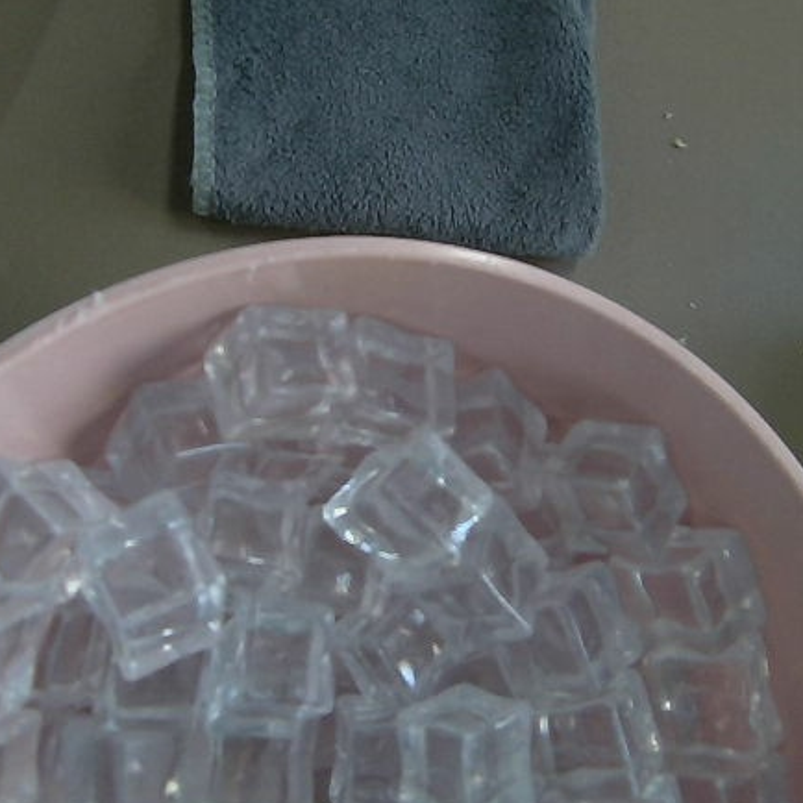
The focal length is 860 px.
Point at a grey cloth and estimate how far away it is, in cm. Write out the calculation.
Pixel: (396, 74)
Endpoints: (197, 91), (596, 91)
Apparent size = 596 − 197 = 399 px
Real size ≈ 12.0 cm
Distance from the camera = focal length × real size ÷ apparent size = 860 × 12.0 ÷ 399 = 25.9 cm
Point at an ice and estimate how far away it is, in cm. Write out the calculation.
Pixel: (461, 739)
Endpoints: (400, 749), (530, 749)
Apparent size = 530 − 400 = 130 px
Real size ≈ 2.8 cm
Distance from the camera = focal length × real size ÷ apparent size = 860 × 2.8 ÷ 130 = 18.5 cm
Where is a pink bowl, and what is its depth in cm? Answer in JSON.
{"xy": [43, 396], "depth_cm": 14.7}
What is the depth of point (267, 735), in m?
0.167
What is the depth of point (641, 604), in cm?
18.4
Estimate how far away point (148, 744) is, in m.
0.162
